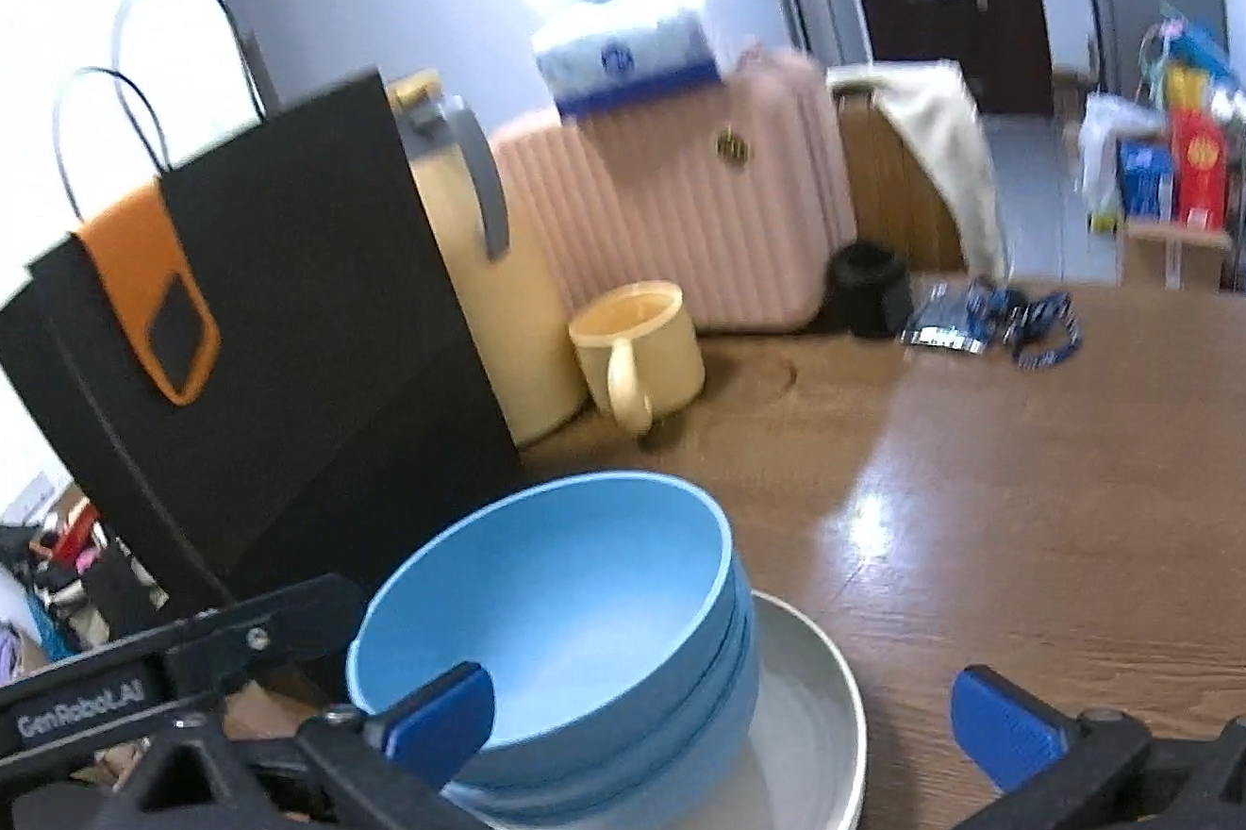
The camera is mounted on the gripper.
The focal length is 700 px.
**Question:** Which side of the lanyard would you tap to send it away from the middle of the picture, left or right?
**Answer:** left

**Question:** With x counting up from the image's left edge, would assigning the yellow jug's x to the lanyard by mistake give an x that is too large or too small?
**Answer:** too small

